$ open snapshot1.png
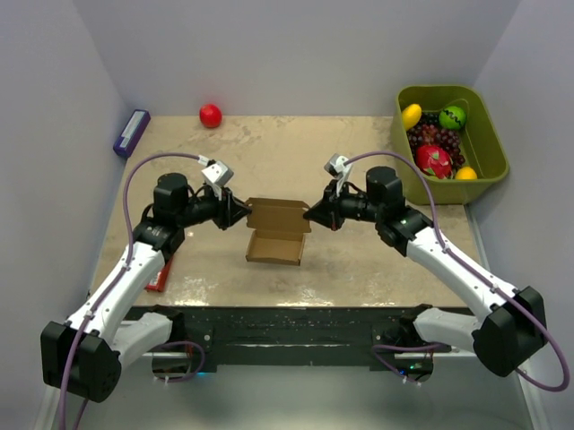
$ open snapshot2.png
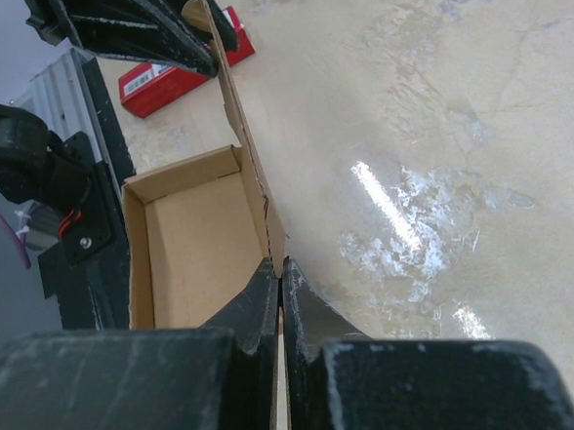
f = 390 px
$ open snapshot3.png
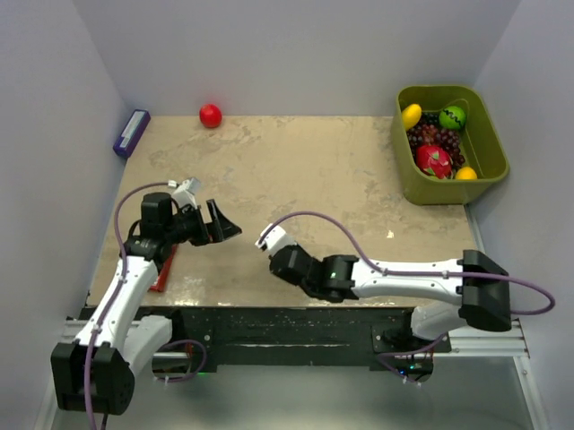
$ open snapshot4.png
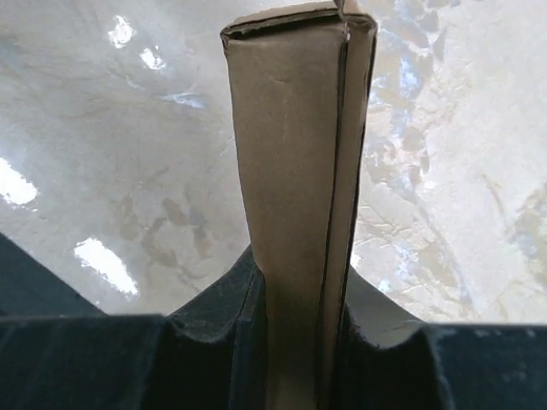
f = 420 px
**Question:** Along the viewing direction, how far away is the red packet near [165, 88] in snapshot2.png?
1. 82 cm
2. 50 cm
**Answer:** 2

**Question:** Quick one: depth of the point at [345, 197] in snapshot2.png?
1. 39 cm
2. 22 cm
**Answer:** 1

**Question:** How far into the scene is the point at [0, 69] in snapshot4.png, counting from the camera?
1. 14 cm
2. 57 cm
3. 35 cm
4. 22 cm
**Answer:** 4

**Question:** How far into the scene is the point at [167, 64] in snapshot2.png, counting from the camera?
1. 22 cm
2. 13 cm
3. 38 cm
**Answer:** 1

